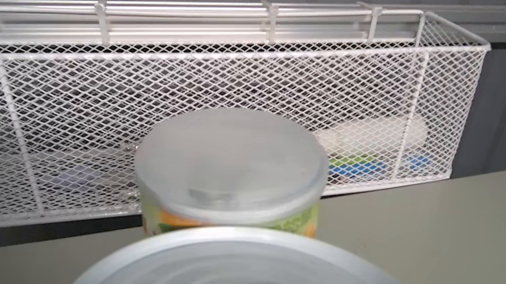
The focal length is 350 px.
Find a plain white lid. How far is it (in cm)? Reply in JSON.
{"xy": [229, 166], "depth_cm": 13.0}
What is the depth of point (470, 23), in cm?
36.3
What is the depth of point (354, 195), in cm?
26.7
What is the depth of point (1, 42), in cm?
27.1
